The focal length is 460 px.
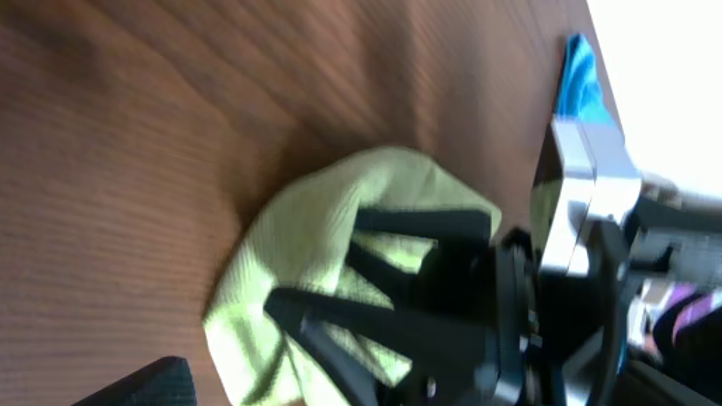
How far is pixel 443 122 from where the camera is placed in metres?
0.342

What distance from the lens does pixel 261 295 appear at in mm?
205

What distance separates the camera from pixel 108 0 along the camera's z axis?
0.521 ft

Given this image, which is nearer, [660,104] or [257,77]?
[257,77]

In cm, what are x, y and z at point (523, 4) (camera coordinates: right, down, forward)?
(15.3, -18.6, 42.3)

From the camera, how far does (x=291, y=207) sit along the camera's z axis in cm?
20.9

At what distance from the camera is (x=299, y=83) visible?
229mm

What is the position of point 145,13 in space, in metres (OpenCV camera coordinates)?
(-0.075, -0.067, 0.168)

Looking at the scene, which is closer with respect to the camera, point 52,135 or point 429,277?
point 52,135

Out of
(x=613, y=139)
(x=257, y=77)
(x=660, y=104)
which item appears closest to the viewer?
(x=613, y=139)

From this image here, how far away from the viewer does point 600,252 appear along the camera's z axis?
0.127m

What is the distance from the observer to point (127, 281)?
6.97 inches

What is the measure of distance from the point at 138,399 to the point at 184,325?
0.416ft

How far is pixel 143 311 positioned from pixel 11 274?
4.7cm

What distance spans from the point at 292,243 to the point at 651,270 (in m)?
0.138

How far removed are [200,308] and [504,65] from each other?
1.109 ft

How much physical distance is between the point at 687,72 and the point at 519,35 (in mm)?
519

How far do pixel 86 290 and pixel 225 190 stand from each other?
0.065m

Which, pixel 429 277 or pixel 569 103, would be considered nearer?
pixel 429 277

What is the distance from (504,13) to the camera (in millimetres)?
396

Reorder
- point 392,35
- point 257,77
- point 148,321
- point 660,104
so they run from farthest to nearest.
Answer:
point 660,104, point 392,35, point 257,77, point 148,321

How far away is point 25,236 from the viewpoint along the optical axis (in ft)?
0.494

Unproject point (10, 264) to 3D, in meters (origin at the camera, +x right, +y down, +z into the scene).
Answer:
(-0.108, 0.019, 0.148)
